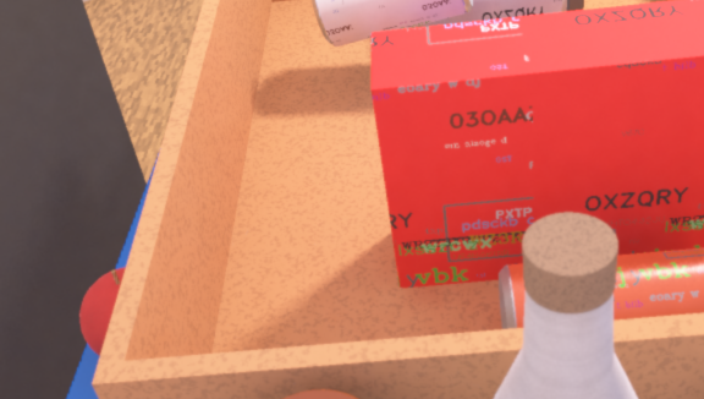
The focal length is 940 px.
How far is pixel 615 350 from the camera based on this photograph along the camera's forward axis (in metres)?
0.411

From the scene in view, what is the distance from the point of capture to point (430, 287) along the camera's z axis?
61.3cm

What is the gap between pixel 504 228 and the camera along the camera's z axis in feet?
1.903

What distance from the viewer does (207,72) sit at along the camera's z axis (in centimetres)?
65.2

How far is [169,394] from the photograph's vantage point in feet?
1.423

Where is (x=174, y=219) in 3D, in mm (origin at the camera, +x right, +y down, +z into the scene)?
(-102, 12, 539)

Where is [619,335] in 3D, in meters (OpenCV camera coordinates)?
(0.117, 0.060, 0.409)

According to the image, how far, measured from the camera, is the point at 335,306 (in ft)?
2.004

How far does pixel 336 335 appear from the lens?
1.939ft

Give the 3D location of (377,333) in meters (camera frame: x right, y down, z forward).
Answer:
(0.016, 0.084, 0.588)

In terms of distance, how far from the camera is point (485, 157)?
0.544m

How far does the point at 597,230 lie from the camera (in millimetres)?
301
